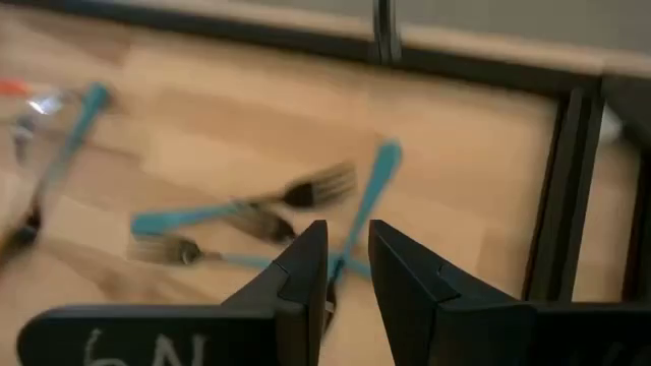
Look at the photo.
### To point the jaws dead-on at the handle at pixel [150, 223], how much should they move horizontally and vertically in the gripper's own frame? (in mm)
left 161 millimeters, then down 79 millimeters

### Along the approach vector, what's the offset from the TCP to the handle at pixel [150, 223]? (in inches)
6.2 inches

